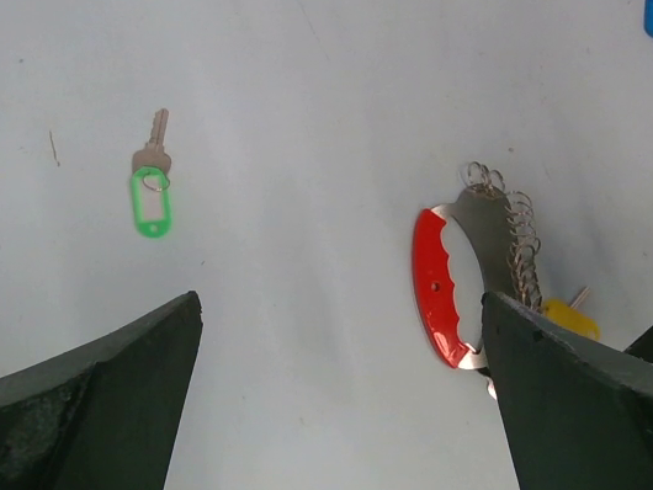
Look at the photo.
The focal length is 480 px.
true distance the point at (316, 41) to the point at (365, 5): 0.056 meters
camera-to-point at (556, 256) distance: 0.377 meters
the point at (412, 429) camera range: 0.332 meters
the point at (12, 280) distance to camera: 0.309 meters
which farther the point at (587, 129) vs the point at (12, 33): the point at (587, 129)
